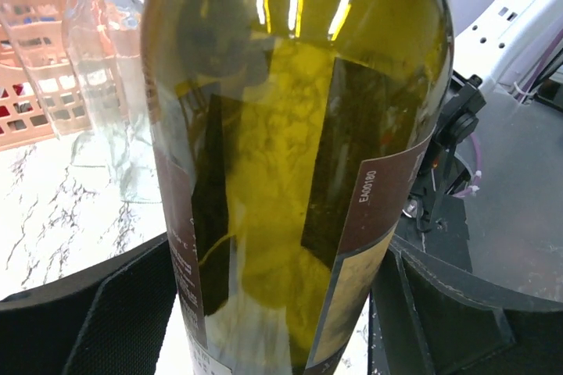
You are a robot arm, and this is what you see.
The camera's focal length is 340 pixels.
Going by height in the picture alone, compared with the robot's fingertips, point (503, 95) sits higher.
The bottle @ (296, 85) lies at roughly 6.1 centimeters from the camera.
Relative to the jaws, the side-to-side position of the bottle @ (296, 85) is 0.8 centimeters right.
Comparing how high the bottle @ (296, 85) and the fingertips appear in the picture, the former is higher.
